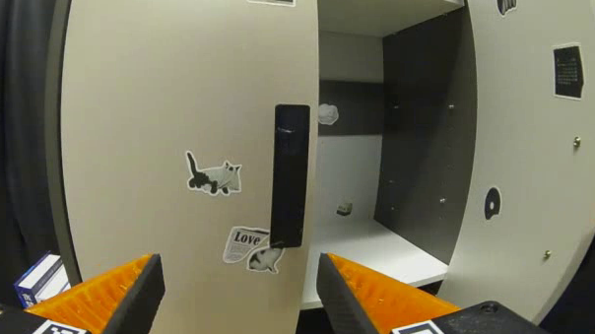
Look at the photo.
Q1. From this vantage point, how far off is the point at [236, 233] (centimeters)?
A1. 31.3 centimeters.

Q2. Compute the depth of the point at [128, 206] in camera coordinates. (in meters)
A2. Depth: 0.279 meters.

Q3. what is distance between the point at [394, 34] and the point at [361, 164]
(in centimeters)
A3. I'd say 29.8 centimeters.

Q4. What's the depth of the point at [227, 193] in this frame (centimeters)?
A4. The camera is 30.0 centimeters from the point at [227, 193].

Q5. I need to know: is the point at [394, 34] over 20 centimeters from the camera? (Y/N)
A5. Y

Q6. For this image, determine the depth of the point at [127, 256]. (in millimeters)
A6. It's about 292 millimeters away.

